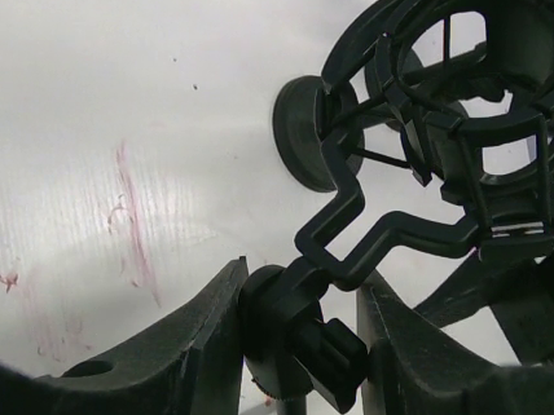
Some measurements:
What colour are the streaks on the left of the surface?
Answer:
Pinkish red
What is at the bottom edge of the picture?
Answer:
Black gripper jaws
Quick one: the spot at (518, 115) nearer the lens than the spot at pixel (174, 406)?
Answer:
No
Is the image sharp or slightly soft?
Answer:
Slightly soft
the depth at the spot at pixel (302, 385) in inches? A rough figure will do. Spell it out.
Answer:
Five inches
